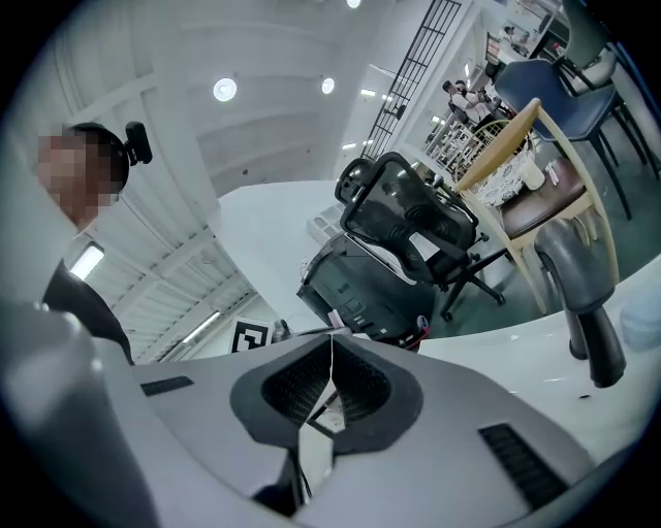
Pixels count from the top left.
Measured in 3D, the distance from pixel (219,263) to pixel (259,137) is 4.4 meters.
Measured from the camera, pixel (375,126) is 4.7 meters away.
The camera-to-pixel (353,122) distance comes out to 5.0 meters.
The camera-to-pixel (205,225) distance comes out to 1.9 meters.
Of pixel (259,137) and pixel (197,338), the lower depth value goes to pixel (197,338).
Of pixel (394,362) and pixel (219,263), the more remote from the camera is pixel (219,263).
